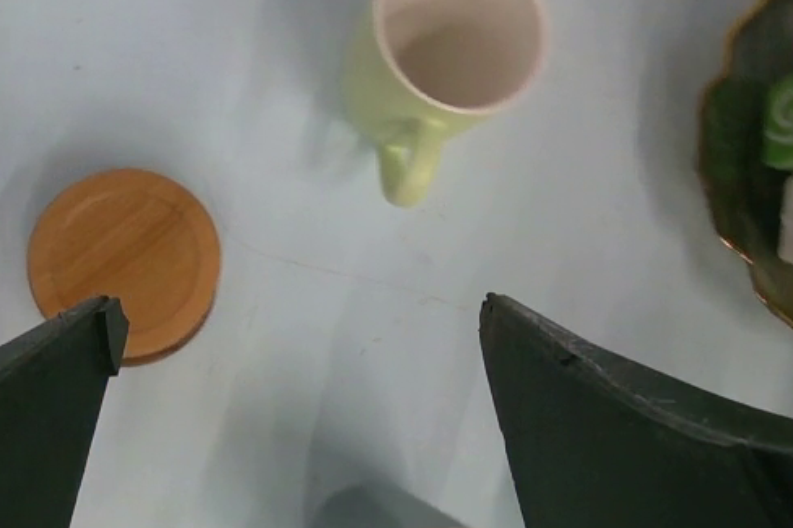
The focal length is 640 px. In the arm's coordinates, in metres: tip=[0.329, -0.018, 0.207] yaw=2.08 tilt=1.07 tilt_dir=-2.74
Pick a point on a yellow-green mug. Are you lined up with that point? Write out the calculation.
Yellow-green mug: at (450, 39)
Spot straight below the gripper: (230, 335)
Gap right in the image: about 0.110 m
Gap up in the image: about 0.153 m
Image right, in the arm's axes = (cos(yaw), sin(yaw)) = (cos(2.08), sin(2.08)) = (-0.487, 0.873)
Image up, in the arm's axes = (-sin(yaw), cos(yaw)) = (-0.873, -0.487)
Move = gap right * image right + gap up * image up = 0.110 * (-0.487, 0.873) + 0.153 * (-0.873, -0.487) = (-0.187, 0.022) m
Target = tip + move = (0.329, -0.018) + (-0.187, 0.022) = (0.142, 0.004) m
Distance to move = sqrt((-0.187)^2 + 0.022^2) = 0.188 m
Lined up (within 0.02 m)? 0.188 >= 0.02, so no
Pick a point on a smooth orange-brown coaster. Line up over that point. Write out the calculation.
Smooth orange-brown coaster: at (125, 234)
Spot straight below the gripper: (230, 335)
Gap right in the image: about -0.053 m
Gap up in the image: about 0.047 m
Image right, in the arm's axes = (cos(yaw), sin(yaw)) = (cos(2.08), sin(2.08)) = (-0.487, 0.873)
Image up, in the arm's axes = (-sin(yaw), cos(yaw)) = (-0.873, -0.487)
Move = gap right * image right + gap up * image up = -0.053 * (-0.487, 0.873) + 0.047 * (-0.873, -0.487) = (-0.015, -0.069) m
Target = tip + move = (0.329, -0.018) + (-0.015, -0.069) = (0.314, -0.087) m
Distance to move = sqrt((-0.015)^2 + (-0.069)^2) = 0.071 m
Already lined up (within 0.02 m)? 0.071 >= 0.02, so no
